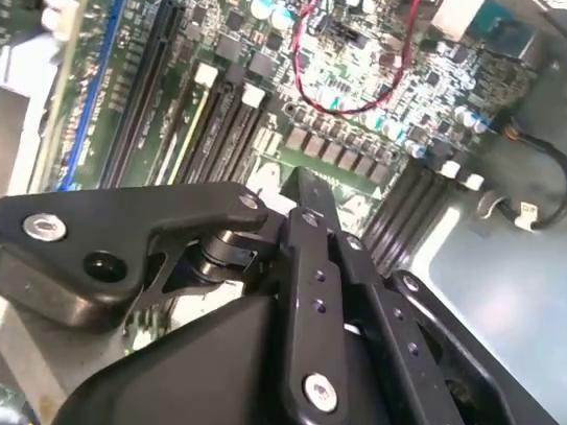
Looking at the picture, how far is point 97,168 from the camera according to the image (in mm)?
184

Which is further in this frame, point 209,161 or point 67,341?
point 209,161

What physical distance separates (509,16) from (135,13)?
6.44 inches

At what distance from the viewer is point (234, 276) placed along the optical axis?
109mm

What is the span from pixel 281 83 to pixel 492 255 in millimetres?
148

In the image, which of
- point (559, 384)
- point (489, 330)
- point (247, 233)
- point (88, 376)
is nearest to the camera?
point (88, 376)

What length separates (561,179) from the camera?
196 millimetres

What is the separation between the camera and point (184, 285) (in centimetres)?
10.3

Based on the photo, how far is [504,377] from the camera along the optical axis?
3.72 inches

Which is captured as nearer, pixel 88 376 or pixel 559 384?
pixel 88 376

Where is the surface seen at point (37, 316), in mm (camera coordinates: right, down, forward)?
(-39, 16, 65)

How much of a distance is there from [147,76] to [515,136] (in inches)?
7.32

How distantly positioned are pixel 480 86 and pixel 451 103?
0.059 ft

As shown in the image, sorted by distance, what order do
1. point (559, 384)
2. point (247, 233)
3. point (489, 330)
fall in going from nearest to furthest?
point (247, 233) → point (559, 384) → point (489, 330)

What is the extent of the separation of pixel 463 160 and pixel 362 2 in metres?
0.11

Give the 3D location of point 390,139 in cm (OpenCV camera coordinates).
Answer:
(5.6, -3.8, 21.6)

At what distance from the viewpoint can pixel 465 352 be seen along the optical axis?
9.8 cm

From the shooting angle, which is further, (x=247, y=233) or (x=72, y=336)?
(x=247, y=233)

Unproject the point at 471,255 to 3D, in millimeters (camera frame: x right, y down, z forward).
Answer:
(109, 25, 237)

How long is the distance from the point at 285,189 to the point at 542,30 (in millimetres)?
137

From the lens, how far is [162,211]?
0.291 feet

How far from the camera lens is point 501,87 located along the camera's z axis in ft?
0.71

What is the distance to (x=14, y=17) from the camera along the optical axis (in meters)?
0.15
